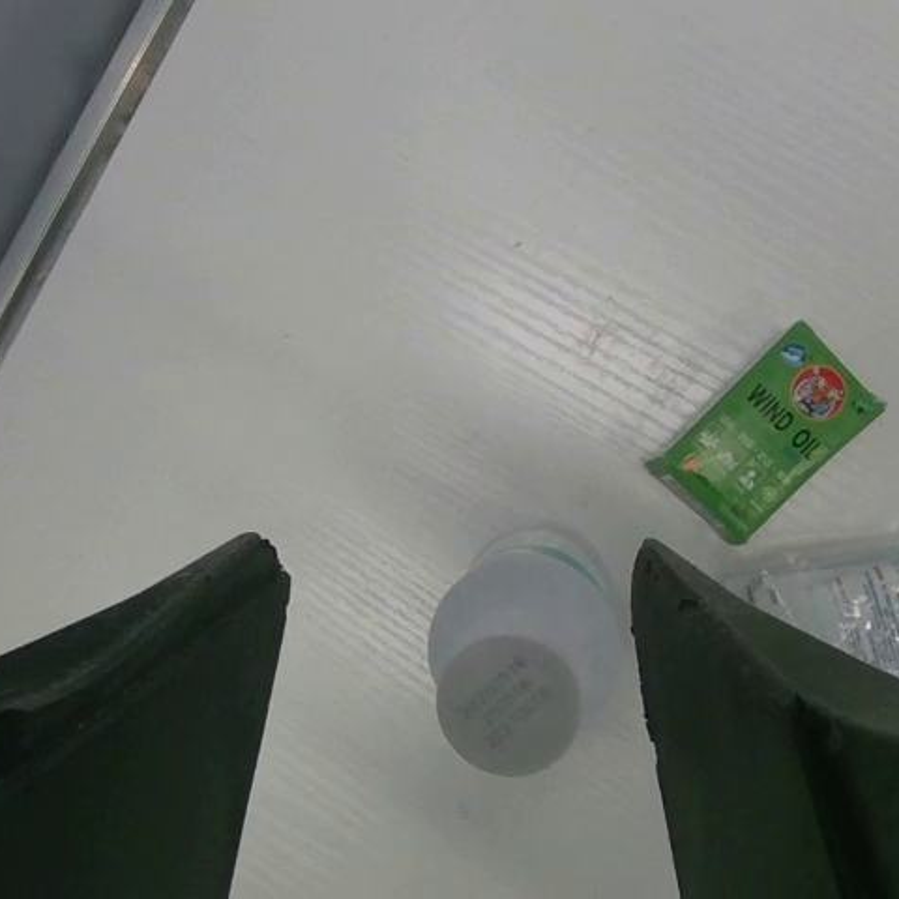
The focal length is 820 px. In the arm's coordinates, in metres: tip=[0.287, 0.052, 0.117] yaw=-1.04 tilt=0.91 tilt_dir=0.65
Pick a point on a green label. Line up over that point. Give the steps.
Green label: pixel (796, 407)
Spot straight below the gripper: (519, 515)
Gap right in the image ≈ 0.079 m
Gap up in the image ≈ 0.032 m
Image right, in the arm's axes = (cos(yaw), sin(yaw)) = (cos(-1.04), sin(-1.04)) = (0.506, -0.862)
Image up, in the arm's axes = (-sin(yaw), cos(yaw)) = (0.862, 0.506)
Move = gap right × image right + gap up × image up = 0.079 × (0.506, -0.862) + 0.032 × (0.862, 0.506) = (0.068, -0.052) m
New position = tip + move = (0.287, 0.052) + (0.068, -0.052) = (0.355, 0.000) m
Length of the move = √(0.068² + (-0.052)²) = 0.086 m
Lined up before moving (within 0.02 m)? 0.086 ≥ 0.02, so no
